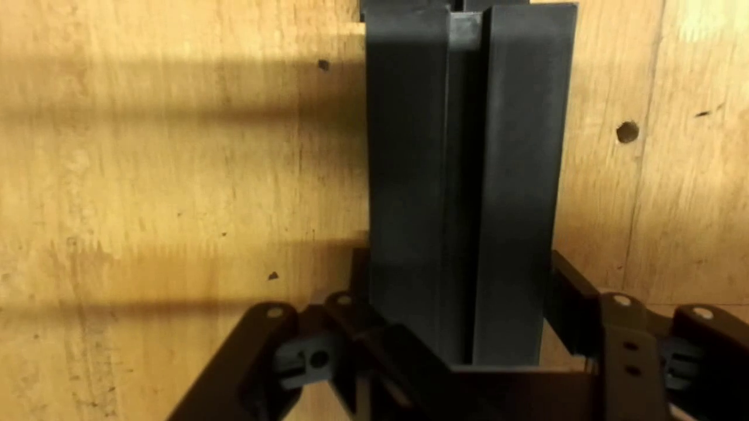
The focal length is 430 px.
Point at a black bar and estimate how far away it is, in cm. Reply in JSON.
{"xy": [531, 30], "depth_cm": 12.5}
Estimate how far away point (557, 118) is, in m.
0.134
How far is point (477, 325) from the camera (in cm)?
16.1
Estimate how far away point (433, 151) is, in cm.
13.8
